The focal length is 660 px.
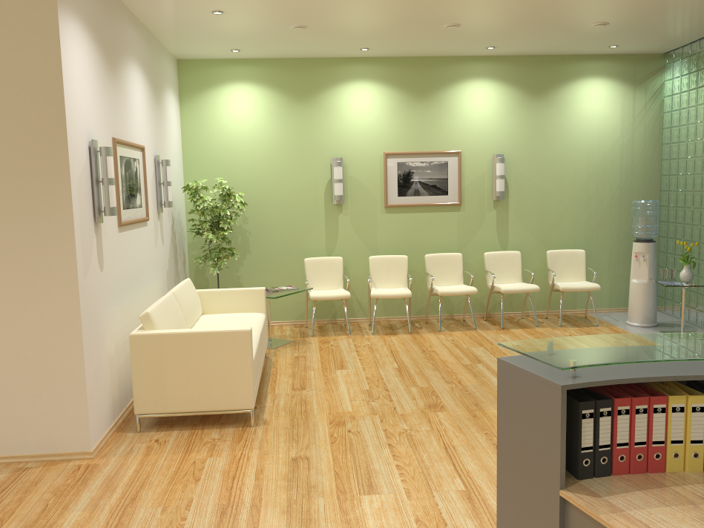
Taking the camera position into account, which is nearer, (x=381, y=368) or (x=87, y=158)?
(x=87, y=158)

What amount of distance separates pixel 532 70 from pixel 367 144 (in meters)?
2.29

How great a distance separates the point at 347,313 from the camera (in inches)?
312

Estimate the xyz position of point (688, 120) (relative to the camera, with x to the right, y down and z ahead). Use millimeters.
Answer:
(4059, -1730, 7978)

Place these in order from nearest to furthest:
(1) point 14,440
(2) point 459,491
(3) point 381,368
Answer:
(2) point 459,491 < (1) point 14,440 < (3) point 381,368

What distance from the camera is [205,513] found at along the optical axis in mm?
3576

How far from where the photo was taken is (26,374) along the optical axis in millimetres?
4263

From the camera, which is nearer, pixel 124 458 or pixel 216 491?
pixel 216 491

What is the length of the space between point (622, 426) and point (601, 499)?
0.29 meters

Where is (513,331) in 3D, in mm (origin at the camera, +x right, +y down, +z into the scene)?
(1916, 805, 7806)

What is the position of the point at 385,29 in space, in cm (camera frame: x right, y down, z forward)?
(34, -241, 678)

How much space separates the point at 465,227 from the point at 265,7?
3.95m

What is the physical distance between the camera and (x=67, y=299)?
4229 millimetres

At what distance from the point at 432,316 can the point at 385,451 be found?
4.39 meters

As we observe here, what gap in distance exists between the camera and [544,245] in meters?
8.66

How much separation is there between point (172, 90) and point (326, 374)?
386cm

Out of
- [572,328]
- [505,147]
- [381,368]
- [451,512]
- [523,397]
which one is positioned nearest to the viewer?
[523,397]

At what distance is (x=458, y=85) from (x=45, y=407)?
20.1 feet

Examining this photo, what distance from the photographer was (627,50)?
8.20 metres

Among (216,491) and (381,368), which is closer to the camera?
(216,491)

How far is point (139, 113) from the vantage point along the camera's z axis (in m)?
6.03

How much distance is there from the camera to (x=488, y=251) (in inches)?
339

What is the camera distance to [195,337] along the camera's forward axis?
475cm
